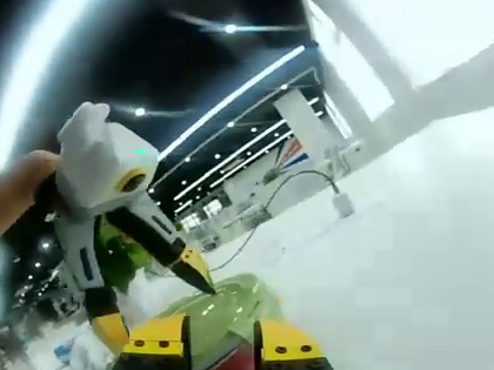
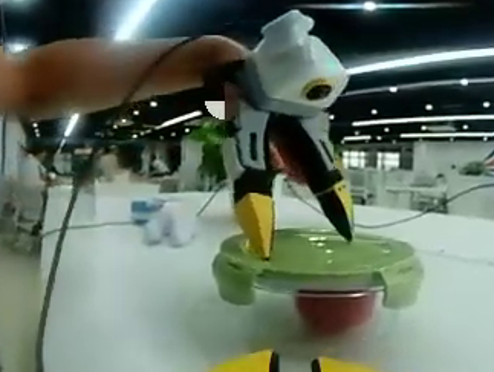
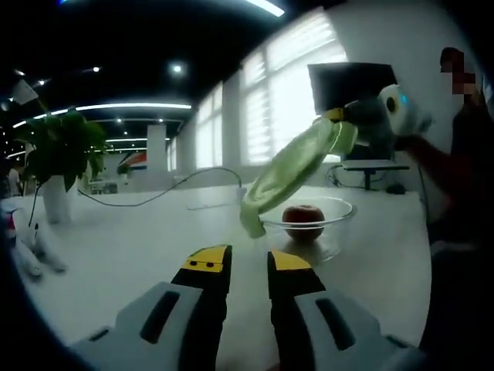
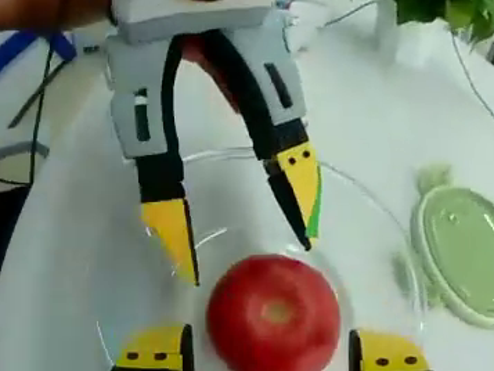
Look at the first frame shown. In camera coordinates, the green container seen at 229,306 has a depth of 187 mm.
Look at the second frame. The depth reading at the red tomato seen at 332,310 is 241 mm.
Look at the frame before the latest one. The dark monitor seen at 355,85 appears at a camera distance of 732 mm.
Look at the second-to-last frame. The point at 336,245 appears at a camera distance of 214 mm.
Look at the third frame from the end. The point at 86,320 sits 270 mm from the camera.
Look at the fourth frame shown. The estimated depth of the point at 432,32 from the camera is 455 mm.
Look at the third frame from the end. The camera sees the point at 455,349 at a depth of 193 mm.
